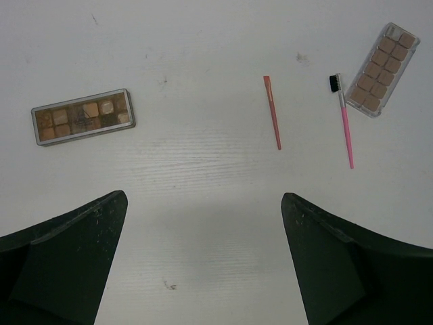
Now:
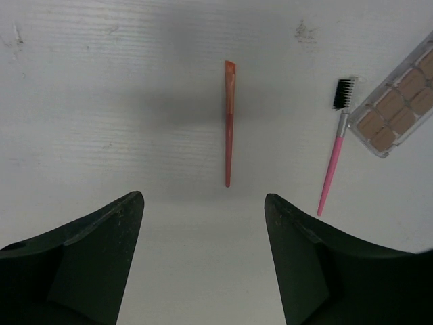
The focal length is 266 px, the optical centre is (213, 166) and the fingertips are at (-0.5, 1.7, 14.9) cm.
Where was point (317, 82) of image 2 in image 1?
[317, 79]
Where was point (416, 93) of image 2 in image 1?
[378, 74]
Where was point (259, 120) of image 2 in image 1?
[289, 104]
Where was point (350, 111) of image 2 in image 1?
[343, 91]
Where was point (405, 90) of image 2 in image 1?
[371, 73]
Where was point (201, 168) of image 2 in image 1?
[260, 139]
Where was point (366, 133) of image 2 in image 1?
[358, 100]
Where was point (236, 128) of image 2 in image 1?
[277, 111]
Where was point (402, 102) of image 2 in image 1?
[373, 80]
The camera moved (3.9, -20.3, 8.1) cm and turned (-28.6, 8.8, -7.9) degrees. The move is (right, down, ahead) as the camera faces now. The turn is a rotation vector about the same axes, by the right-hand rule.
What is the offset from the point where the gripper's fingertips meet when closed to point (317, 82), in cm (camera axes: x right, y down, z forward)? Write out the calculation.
Same point in image 1: (317, 79)
Lens distortion: small
With the camera's turn undone = (317, 79) rotated by (28.6, -8.8, 7.9) degrees = (323, -82)
Shift in y = -82 − 82 = -164 px
Pixels from centre = -82 − 166 = -248 px
Depth = (focal length × move down − pixels from centre × move ahead) / shift = (266 × (-20.3) − (-248) × 8.1) / (-164) = (-5399.8 − (-2008.8)) / (-164) = -3391 / (-164) = 20.7 cm
Right of the camera ≈ 8.2 cm
Down from the camera ≈ -6.7 cm
Offset = (right, down, depth) − fingertips = (8.2, -6.7, 20.7) − (-0.5, 1.7, 14.9) = (8.7, -8.4, 5.8) cm
Between the fingers? no
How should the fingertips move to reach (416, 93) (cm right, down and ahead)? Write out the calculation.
Same point in image 1: (378, 74)
Lens distortion: small
With the camera's turn undone = (378, 74) rotated by (28.6, -8.8, 7.9) degrees = (393, -71)
Shift in y = -71 − 93 = -164 px
Pixels from centre = -71 − 166 = -237 px
Depth = (focal length × move down − pixels from centre × move ahead) / shift = (266 × (-20.3) − (-237) × 8.1) / (-164) = (-5399.8 − (-1919.7)) / (-164) = -3480.1 / (-164) = 21.2 cm
Right of the camera ≈ 16.4 cm
Down from the camera ≈ -5.9 cm
Offset = (right, down, depth) − fingertips = (16.4, -5.9, 21.2) − (-0.5, 1.7, 14.9) = (16.9, -7.6, 6.3) cm
Between the fingers? no
